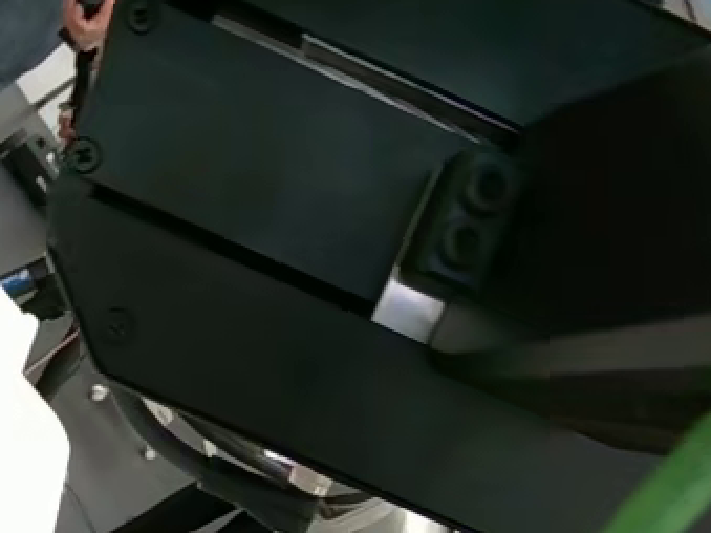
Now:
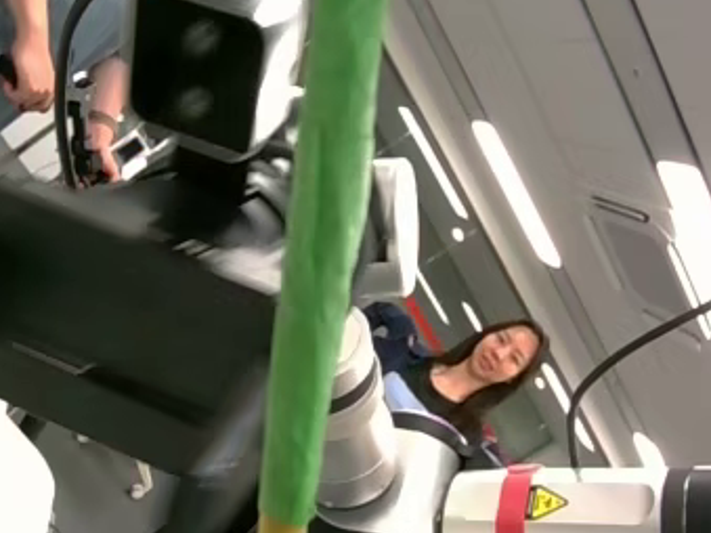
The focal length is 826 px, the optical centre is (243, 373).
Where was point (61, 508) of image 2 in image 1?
[76, 468]
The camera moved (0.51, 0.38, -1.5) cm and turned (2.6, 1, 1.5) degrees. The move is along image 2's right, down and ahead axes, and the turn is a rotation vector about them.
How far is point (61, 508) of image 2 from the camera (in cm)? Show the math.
In image 1: (76, 468)
Lens distortion: small
Corrected for the turn = (76, 468) rotated by (-2.6, -1, -1.5) degrees = (63, 511)
Disparity in y = 511 - 508 = 3 px, too small to triangulate
Estimated depth ≈ 299.3 cm
